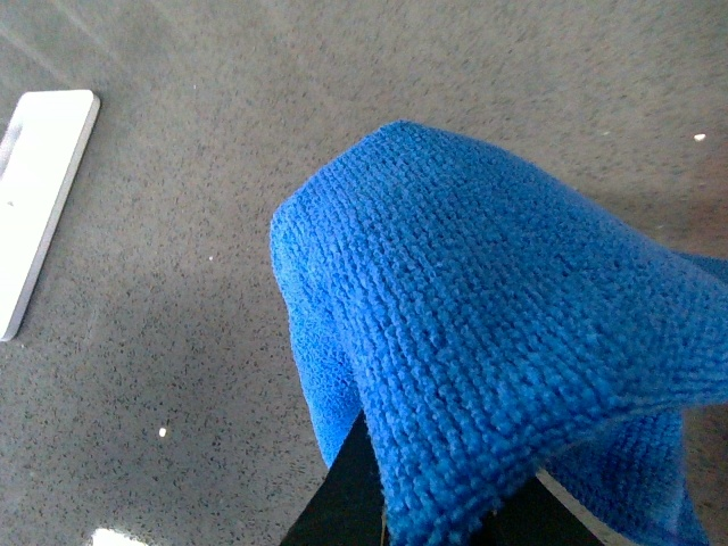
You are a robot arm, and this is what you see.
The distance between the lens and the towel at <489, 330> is 0.065m.
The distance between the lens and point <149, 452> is 0.322m.
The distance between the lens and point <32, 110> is 0.481m.
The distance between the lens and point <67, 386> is 0.364m.
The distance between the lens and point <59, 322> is 0.387m.
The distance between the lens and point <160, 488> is 0.311m.
